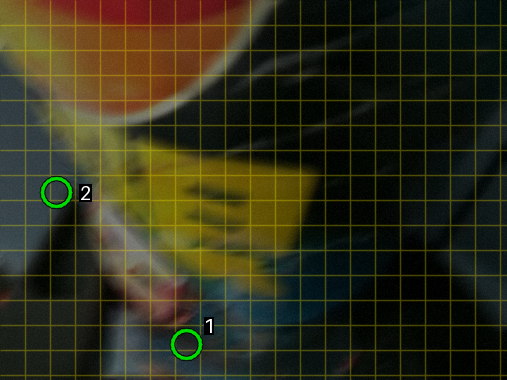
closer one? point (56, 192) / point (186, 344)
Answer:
point (186, 344)
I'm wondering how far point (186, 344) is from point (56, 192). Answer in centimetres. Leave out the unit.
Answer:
14.1
